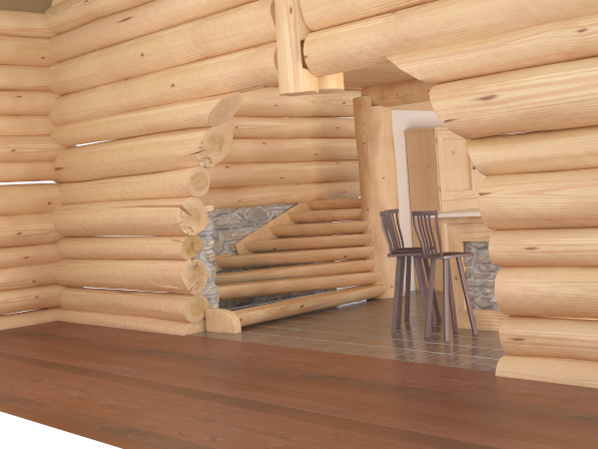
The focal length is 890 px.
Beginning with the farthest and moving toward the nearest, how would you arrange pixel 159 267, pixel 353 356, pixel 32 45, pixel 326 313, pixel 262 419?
pixel 32 45
pixel 326 313
pixel 159 267
pixel 353 356
pixel 262 419

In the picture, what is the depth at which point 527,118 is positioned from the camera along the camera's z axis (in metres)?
6.91

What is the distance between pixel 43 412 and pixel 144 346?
114 inches

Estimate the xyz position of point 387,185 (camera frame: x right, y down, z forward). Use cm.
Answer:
(127, -56, 1275)

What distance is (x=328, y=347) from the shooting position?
911cm

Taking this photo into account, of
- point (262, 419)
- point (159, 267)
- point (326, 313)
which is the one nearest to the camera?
point (262, 419)

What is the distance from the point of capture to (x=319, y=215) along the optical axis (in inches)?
520

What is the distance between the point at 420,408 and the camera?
6.38m

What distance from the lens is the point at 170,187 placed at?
35.4 ft

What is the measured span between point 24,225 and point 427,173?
227 inches

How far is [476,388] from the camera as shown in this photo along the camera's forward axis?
685cm

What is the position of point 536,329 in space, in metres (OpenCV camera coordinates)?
(1.88, 0.83, 7.03)

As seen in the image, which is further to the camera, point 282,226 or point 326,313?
point 282,226

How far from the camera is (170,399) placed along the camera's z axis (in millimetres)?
7274

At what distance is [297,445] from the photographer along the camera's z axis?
18.7ft

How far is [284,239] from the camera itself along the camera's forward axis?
1290 centimetres

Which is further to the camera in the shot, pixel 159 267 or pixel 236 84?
pixel 159 267

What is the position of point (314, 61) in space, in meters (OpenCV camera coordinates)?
(0.15, -1.60, 8.70)

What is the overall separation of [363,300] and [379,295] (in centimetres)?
24

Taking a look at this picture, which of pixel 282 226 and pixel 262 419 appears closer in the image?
pixel 262 419

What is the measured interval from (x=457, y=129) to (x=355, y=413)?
257cm

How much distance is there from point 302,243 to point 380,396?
610cm

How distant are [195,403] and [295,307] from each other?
4.34 metres
